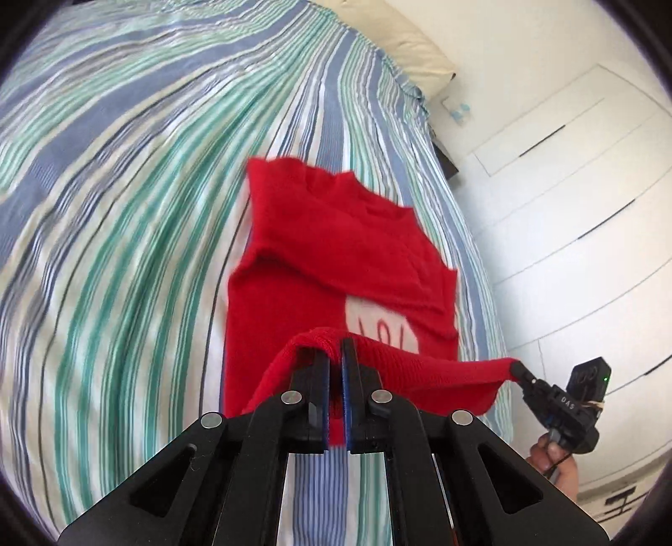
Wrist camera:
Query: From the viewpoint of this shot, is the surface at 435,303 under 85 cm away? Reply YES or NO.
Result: YES
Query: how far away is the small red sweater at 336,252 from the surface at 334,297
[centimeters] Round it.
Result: Just about 5 cm.
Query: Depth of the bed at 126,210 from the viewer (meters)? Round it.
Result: 0.16 m, roughly.
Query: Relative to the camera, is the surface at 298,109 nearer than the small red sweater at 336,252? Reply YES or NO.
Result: NO
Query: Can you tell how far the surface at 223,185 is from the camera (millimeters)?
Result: Somewhere near 236 mm.
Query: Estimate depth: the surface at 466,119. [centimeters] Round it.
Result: Around 148 cm.
